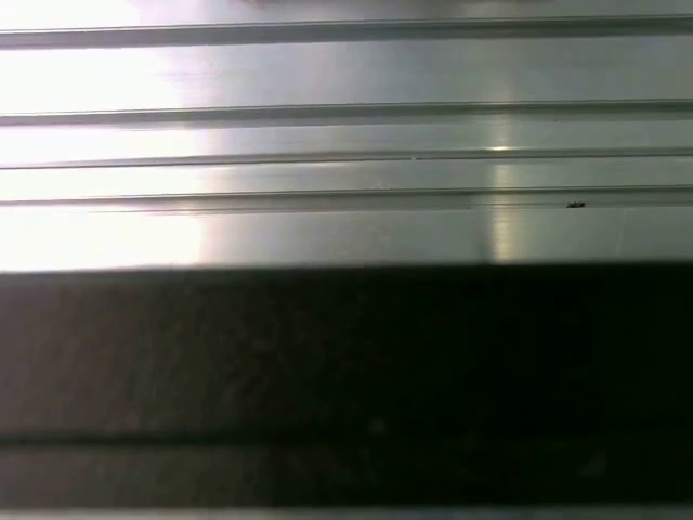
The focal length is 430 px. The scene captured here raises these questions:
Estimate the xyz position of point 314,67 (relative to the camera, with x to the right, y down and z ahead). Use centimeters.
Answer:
(-1.4, -9.1, 19.8)

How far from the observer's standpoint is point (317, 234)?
0.203 metres

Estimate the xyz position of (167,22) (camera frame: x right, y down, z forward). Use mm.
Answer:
(-83, -113, 199)

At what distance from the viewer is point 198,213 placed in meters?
0.206

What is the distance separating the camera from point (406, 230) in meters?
0.202

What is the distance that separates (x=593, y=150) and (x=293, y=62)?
146 mm

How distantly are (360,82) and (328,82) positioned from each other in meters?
0.014

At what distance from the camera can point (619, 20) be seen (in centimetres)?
19.4

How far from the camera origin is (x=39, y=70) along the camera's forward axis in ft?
0.654

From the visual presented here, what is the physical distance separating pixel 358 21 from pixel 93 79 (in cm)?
12.7

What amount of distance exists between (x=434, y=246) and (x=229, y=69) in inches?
4.96

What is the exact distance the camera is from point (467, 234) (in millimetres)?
202

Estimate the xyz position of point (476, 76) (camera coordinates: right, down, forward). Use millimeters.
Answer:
(61, -87, 197)

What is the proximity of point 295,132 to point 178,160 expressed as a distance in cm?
5.7

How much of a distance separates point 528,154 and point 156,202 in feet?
0.586

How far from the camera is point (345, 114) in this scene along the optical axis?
0.655 ft

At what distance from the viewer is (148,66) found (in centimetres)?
19.9

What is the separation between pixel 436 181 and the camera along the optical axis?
0.202m
